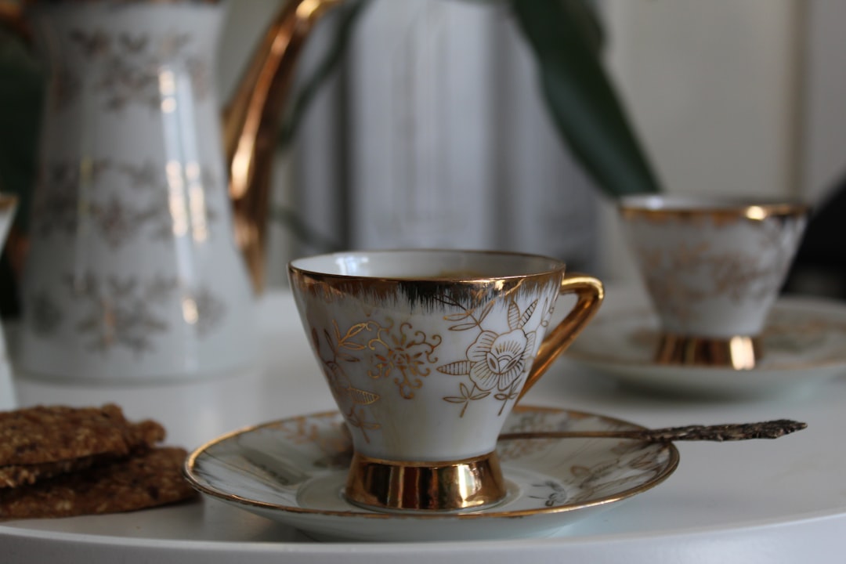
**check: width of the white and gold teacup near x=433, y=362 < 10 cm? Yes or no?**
yes

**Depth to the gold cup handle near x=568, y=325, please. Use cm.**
38.5 cm, roughly.

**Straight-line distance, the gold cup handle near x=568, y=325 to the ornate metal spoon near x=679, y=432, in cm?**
It's about 3.9 cm.

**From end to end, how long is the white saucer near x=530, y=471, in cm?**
Around 11.8 cm long.

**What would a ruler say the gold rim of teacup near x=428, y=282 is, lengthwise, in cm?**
6.2 cm.

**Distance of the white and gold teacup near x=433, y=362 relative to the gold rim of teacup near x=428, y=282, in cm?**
Just about 2.0 cm.

